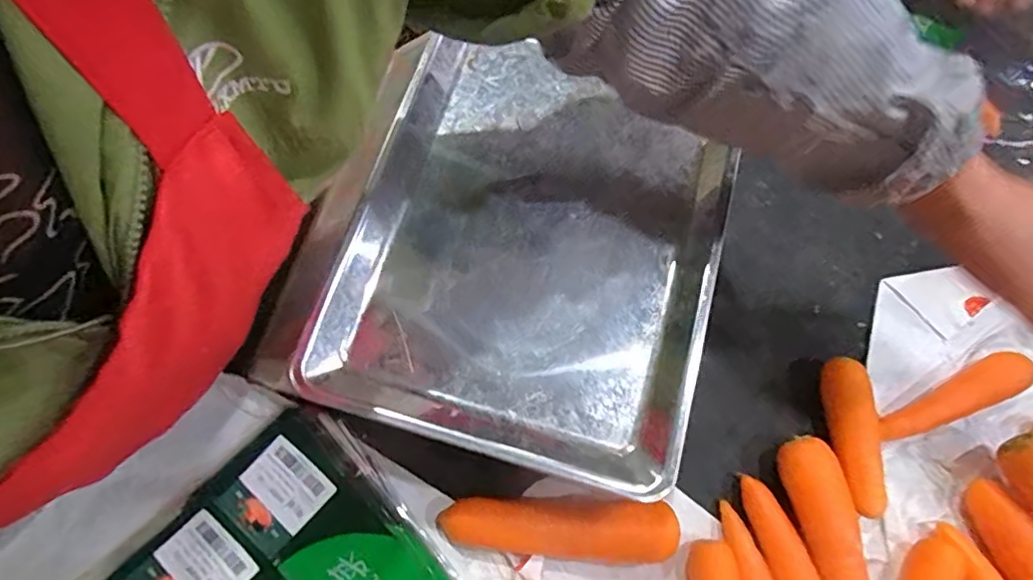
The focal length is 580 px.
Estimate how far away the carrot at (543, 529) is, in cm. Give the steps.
Edges: (436, 518), (680, 537)
Real size: about 17.9 cm
Size in pixels = sqrt((680 - 436)^2 + (537 - 518)^2) = 245 px
Depth = focal length * real size / size in pixels = 580 * 17.9 / 245 = 42.4 cm
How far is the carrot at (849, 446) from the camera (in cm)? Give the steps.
Edges: (837, 356), (876, 517)
Real size: about 13.1 cm
Size in pixels = sqrt((876 - 837)^2 + (517 - 356)^2) = 166 px
Depth = focal length * real size / size in pixels = 580 * 13.1 / 166 = 45.8 cm
